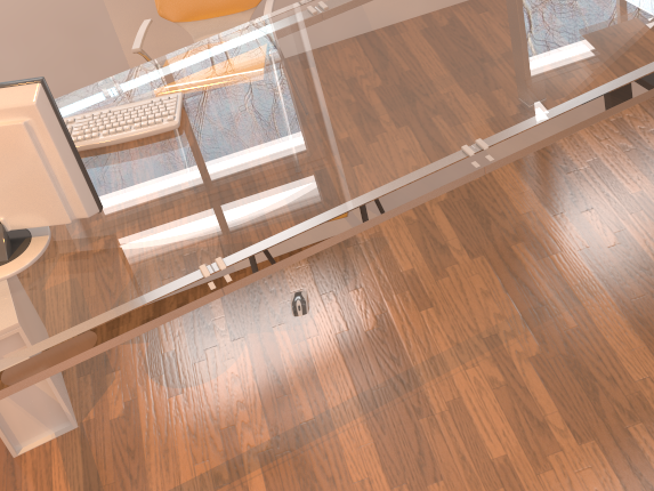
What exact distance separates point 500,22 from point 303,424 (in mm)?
1261

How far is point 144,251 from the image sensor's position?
2374 mm

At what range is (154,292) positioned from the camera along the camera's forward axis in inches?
88.6

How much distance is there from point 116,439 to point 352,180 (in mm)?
1135

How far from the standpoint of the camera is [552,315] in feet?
9.71

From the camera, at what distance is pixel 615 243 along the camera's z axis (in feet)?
10.3

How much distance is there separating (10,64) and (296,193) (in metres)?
2.22

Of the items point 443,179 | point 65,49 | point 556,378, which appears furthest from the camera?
point 65,49

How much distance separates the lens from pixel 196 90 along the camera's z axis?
291cm

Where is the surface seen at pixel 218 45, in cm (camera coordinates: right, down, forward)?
(-33, -62, 309)

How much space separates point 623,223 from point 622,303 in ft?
1.18

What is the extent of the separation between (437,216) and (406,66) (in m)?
0.79

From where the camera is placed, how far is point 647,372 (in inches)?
107

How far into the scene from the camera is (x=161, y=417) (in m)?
3.01

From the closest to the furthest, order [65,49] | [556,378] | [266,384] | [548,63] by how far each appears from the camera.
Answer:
[548,63] → [556,378] → [266,384] → [65,49]

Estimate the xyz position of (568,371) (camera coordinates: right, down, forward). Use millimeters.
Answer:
(668, 347, 2789)

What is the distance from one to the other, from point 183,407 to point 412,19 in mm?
1324

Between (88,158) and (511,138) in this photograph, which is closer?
(511,138)

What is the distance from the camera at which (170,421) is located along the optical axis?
2.99 m

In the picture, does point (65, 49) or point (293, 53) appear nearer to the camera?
point (293, 53)

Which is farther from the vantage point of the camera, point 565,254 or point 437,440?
point 565,254

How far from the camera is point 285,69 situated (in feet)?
9.47

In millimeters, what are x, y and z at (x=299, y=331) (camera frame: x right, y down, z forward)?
(-84, 265, 3150)
